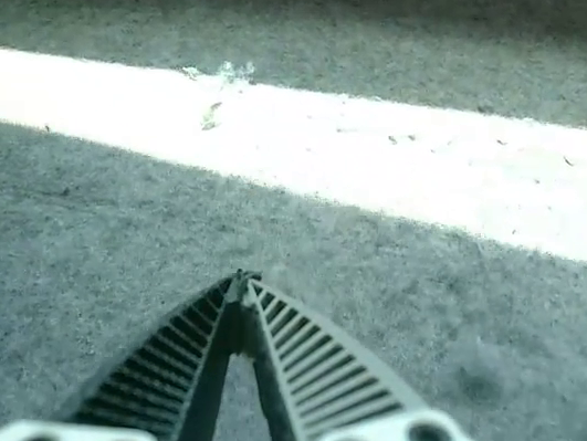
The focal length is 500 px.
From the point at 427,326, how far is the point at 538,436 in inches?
2.58

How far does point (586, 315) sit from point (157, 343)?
0.245 metres

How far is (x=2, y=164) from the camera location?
0.936 feet

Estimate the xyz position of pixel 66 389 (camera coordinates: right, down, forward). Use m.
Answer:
(-0.101, 0.075, 0.222)

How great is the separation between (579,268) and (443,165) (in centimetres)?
9.3

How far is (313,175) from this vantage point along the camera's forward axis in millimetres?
301

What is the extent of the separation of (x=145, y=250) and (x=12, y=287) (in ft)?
0.217

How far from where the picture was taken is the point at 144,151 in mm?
299

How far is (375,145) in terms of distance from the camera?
31.9 centimetres

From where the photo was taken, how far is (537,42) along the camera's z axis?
1.292 feet

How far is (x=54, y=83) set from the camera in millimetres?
325

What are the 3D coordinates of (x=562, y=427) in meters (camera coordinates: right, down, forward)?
(0.122, 0.094, 0.236)

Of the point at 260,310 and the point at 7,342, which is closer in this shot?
the point at 260,310

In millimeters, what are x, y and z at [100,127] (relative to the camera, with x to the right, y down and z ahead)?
(-121, -58, 307)

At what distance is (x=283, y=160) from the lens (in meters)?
0.306

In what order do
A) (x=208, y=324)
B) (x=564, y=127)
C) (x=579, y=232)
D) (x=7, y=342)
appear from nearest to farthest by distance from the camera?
(x=208, y=324) < (x=7, y=342) < (x=579, y=232) < (x=564, y=127)

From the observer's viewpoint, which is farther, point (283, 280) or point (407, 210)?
point (407, 210)

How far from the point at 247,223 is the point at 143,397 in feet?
0.630

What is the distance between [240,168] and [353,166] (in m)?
0.069

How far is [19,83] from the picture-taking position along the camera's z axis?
1.055ft

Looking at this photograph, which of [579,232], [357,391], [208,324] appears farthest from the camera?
[579,232]

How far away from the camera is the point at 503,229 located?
0.292 metres

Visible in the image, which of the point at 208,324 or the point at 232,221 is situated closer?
the point at 208,324
